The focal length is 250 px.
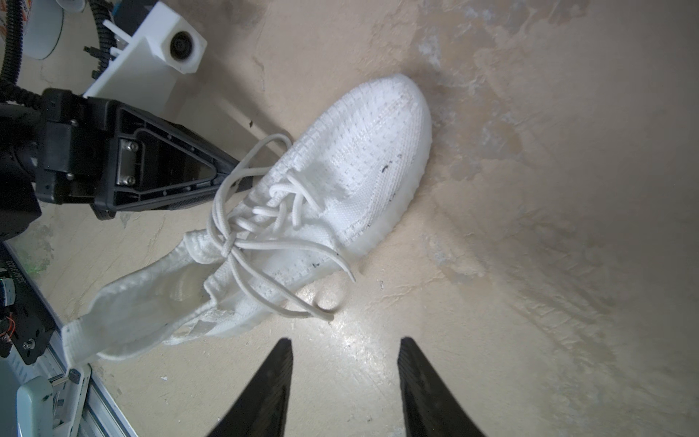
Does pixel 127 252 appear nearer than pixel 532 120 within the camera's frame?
No

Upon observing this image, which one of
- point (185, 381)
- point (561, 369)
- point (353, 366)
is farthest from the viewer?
point (185, 381)

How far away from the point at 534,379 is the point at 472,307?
55 mm

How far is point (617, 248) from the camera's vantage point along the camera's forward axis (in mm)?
145

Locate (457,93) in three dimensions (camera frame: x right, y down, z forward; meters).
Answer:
(0.077, -0.079, 0.170)

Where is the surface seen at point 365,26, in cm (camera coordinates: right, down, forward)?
(1.5, -13.5, 18.8)

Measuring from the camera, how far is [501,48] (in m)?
0.16

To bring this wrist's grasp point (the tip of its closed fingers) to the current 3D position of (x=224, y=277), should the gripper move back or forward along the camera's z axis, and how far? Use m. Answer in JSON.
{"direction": "forward", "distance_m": 0.056}

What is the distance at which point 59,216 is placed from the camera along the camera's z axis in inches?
12.35

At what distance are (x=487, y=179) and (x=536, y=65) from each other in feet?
0.24

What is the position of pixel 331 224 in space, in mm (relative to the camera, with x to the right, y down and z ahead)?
(-9, 6, 166)

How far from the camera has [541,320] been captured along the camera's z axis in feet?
0.52

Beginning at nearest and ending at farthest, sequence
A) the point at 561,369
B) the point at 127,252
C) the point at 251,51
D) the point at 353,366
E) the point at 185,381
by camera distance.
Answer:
the point at 561,369
the point at 353,366
the point at 251,51
the point at 185,381
the point at 127,252

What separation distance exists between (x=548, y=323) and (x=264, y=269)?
0.609 ft

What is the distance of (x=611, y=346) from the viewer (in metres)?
0.15

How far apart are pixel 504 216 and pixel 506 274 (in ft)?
0.12

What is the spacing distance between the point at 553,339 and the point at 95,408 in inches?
18.95

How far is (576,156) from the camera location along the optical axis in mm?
150

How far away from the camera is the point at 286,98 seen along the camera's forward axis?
0.690 feet

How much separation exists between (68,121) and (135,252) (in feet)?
0.55

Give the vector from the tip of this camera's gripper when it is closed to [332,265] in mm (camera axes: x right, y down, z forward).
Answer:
(-8, -17, 80)

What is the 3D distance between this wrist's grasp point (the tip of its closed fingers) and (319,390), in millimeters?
144

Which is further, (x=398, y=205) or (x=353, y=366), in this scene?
(x=353, y=366)

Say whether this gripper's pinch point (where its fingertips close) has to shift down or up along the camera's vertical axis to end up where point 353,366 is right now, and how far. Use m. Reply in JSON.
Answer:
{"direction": "down", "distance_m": 0.063}

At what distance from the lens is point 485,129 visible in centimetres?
16.5

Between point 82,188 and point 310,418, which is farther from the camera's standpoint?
point 310,418

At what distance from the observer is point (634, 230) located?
0.14m
